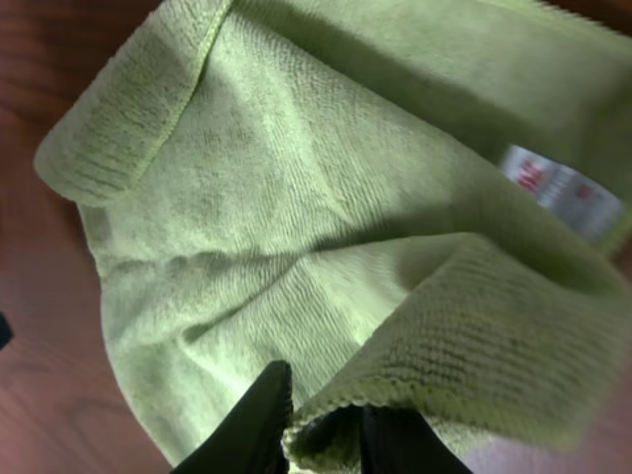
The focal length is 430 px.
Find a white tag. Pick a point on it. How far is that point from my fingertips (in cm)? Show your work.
Where the fingertips would meet: at (321, 392), depth ≈ 9.5 cm
White tag: at (570, 195), depth ≈ 12.6 cm
Ahead = object depth − fingertip depth = 12.6 − 9.5 = 3.1 cm
Right of the fingertips ≈ 7.4 cm
Down from the fingertips ≈ -4.7 cm
Straight-line distance = √(ahead² + right² + down²) = √(3.1² + 7.4² + (-4.7)²) = 9.3 cm
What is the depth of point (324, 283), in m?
0.17
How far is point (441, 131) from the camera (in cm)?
14.5
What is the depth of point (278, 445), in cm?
7.6
